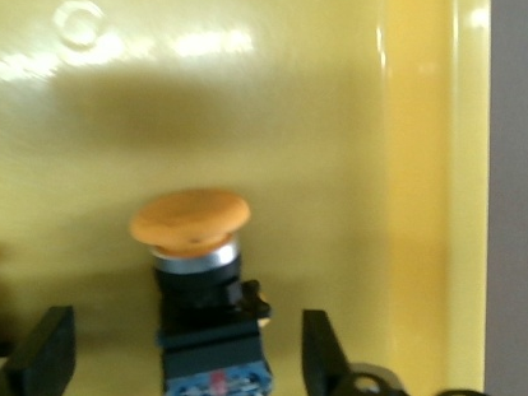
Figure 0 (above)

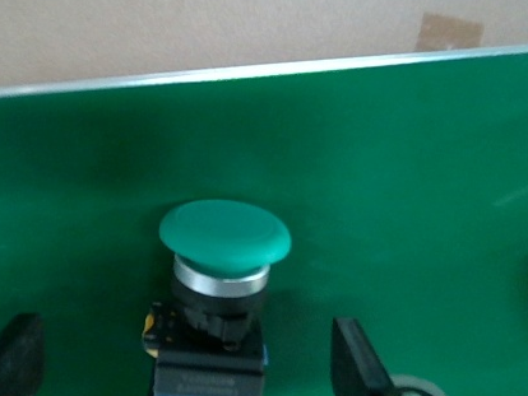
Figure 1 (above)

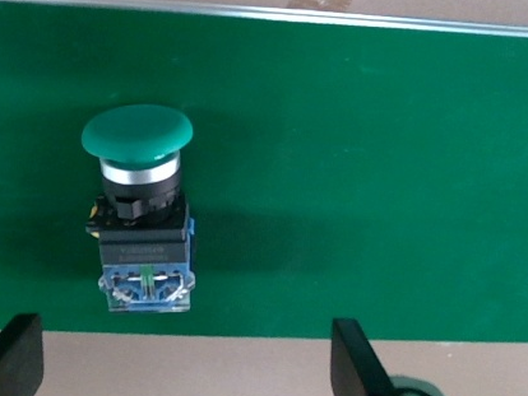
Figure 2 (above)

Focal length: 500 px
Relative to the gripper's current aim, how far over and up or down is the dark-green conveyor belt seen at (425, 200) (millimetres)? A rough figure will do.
The end effector points straight at the dark-green conveyor belt seen at (425, 200) after shifting 96 mm right and 33 mm up.
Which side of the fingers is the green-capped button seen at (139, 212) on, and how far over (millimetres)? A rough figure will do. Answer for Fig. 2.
Measured left/right from the fingertips, the green-capped button seen at (139, 212) sits 20 mm left.
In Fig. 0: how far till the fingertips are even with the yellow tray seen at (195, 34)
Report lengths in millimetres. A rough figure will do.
The remaining forward travel before the fingers are even with the yellow tray seen at (195, 34) is 20 mm.
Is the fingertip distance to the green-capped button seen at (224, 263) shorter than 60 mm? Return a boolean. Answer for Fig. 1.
true
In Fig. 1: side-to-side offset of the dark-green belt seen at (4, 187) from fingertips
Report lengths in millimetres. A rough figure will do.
Relative to the jaws, the side-to-side position of the dark-green belt seen at (4, 187) is 58 mm left.
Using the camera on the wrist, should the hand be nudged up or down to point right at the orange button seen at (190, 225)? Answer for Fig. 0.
Aiming the end effector at the orange button seen at (190, 225) requires, in the camera image, a move up.
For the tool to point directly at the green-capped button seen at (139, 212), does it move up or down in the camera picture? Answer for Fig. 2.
In the wrist camera image, pointing straight at the green-capped button seen at (139, 212) requires the gripper to move up.
